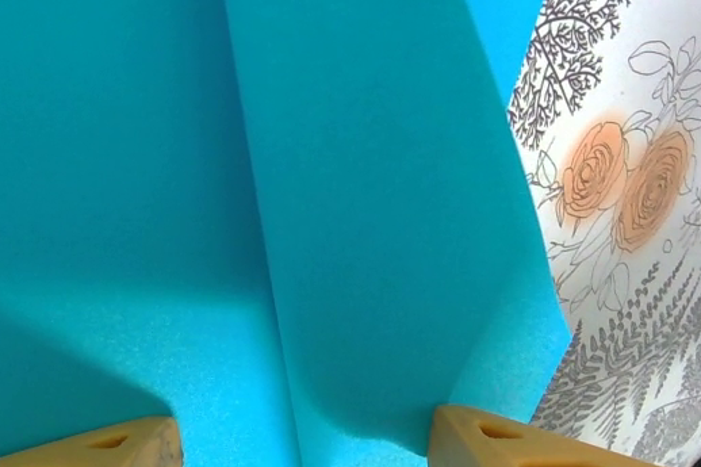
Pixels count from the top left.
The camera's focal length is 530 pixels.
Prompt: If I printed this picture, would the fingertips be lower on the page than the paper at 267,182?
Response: Yes.

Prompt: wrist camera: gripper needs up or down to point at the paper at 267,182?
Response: Up.

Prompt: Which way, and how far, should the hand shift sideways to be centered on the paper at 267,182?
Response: 0.2 in to the left.

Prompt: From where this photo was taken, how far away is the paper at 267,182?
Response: About 3.2 in.

